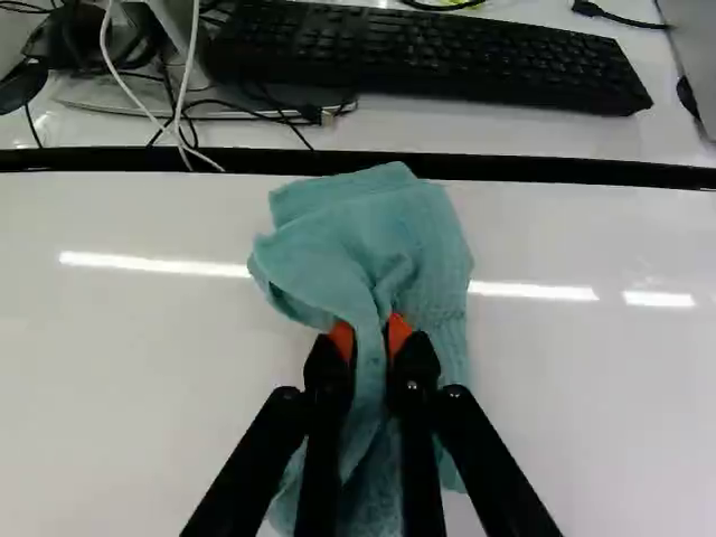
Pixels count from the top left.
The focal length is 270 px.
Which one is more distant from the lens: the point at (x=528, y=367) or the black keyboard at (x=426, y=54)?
The black keyboard at (x=426, y=54)
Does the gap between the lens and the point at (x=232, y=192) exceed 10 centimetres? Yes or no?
Yes
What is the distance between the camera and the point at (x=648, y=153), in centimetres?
26.1 centimetres
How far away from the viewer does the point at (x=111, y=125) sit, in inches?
10.8 inches
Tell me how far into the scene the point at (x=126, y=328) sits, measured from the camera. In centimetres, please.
21.0 centimetres
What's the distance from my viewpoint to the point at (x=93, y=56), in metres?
0.281 metres
